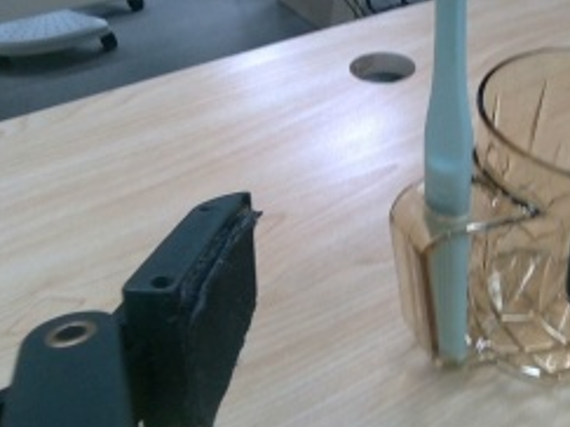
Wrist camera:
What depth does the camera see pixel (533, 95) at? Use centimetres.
17.5 centimetres.

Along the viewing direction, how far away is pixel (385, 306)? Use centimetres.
21.9 centimetres.

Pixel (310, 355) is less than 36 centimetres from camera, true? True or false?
True.

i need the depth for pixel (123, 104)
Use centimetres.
37.1 centimetres.

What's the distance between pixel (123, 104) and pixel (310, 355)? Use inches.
9.6 inches.

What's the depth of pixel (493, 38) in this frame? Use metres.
0.395 metres.

